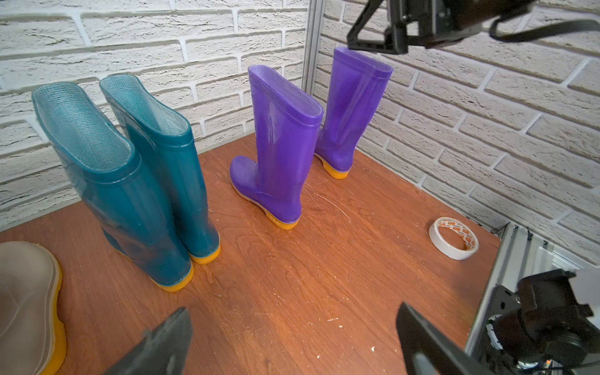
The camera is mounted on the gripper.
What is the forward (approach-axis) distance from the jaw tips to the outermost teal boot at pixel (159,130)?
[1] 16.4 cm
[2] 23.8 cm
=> [1] 16.4 cm
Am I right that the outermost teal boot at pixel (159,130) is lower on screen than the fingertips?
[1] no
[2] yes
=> [1] no
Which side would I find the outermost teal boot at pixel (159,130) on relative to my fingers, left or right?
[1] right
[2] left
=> [2] left
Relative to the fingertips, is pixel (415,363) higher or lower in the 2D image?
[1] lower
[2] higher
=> [1] lower
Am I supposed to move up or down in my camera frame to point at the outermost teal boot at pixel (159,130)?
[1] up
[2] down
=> [1] up
